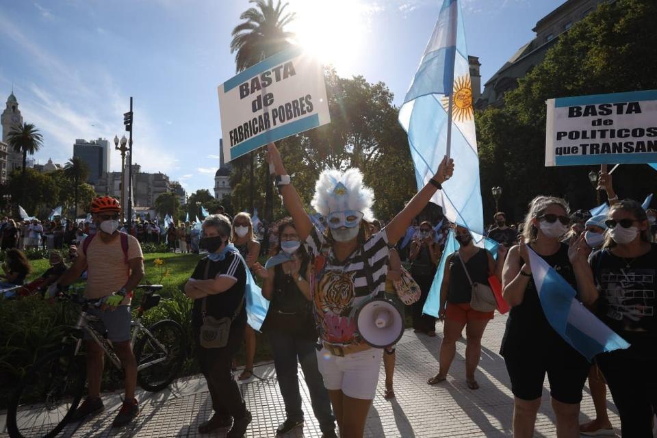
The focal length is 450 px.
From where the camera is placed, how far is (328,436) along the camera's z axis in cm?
363

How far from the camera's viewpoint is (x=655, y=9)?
75.0 ft

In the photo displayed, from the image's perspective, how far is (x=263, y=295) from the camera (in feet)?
13.4

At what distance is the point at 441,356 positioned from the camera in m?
5.11

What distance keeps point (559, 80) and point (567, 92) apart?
4.00ft

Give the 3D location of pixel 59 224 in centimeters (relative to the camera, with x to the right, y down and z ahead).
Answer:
(-1378, 26, 2320)

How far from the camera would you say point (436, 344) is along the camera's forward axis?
673 cm

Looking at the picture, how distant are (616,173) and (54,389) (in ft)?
102

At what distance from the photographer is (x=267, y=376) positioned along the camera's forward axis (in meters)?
5.30

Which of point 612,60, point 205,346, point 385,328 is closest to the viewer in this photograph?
point 385,328

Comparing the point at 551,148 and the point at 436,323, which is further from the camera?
the point at 436,323

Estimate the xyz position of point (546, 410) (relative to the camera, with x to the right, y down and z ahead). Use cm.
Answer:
(208, 182, 432)

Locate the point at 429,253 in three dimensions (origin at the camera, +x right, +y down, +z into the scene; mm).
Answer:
(1723, 590, 7738)

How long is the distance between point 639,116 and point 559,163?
3.40 feet

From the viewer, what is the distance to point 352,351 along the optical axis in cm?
264

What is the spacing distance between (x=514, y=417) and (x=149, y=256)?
20.4 meters

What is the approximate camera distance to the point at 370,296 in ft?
8.74

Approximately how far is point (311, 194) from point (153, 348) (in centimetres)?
2458

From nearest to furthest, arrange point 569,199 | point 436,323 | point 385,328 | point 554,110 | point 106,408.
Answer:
point 385,328 < point 106,408 < point 554,110 < point 436,323 < point 569,199

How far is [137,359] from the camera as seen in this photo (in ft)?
15.6

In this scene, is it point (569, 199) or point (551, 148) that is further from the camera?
point (569, 199)

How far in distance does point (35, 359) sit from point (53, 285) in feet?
4.13

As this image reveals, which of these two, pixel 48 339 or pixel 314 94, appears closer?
pixel 314 94
